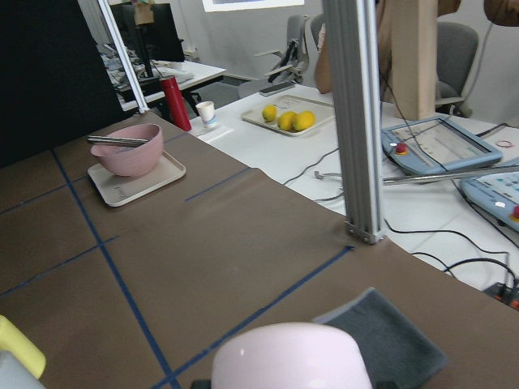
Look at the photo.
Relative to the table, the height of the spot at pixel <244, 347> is 0.339 meters.
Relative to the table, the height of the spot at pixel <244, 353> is 0.339 meters.
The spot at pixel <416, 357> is 0.016 meters above the table.
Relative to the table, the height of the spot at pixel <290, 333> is 0.338 meters.
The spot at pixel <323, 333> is 0.334 meters above the table.
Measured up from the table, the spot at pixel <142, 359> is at 0.000 meters.
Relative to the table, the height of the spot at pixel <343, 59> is 0.309 meters.
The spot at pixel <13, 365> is 0.141 meters above the table.
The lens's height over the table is 0.447 meters.
